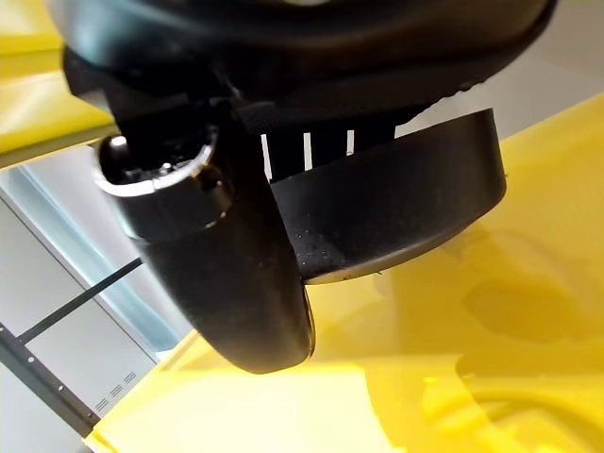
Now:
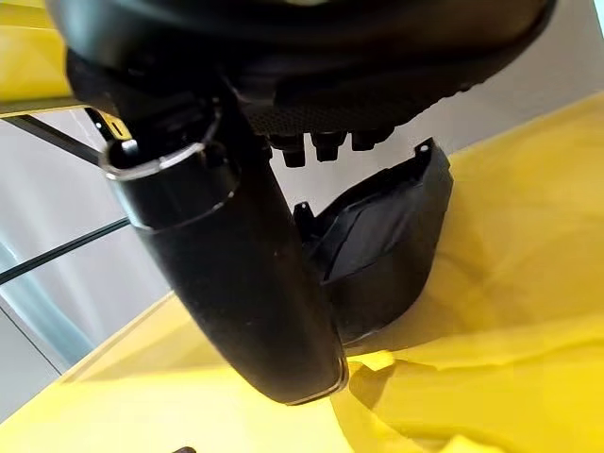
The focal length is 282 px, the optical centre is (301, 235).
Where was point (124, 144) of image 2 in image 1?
on the gripper
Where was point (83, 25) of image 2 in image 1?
on the gripper
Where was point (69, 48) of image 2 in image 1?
on the gripper
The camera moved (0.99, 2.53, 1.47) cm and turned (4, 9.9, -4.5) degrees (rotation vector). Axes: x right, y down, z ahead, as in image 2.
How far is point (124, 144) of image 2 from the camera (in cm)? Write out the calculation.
Same point in image 1: it moves with the camera, so can't triangulate
Depth by eye ≈ 5.6 cm
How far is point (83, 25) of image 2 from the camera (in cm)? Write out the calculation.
Same point in image 1: it moves with the camera, so can't triangulate
Depth by eye ≈ 4.5 cm
